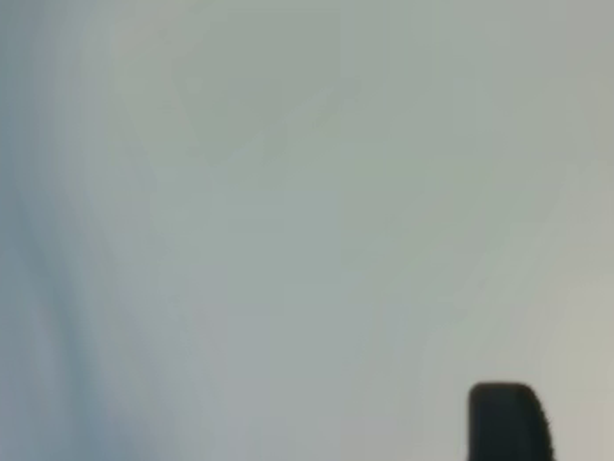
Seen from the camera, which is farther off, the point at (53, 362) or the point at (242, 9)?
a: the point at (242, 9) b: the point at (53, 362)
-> b
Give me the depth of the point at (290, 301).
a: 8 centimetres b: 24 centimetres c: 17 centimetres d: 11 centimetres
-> b
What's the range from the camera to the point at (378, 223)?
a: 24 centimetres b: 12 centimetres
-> a
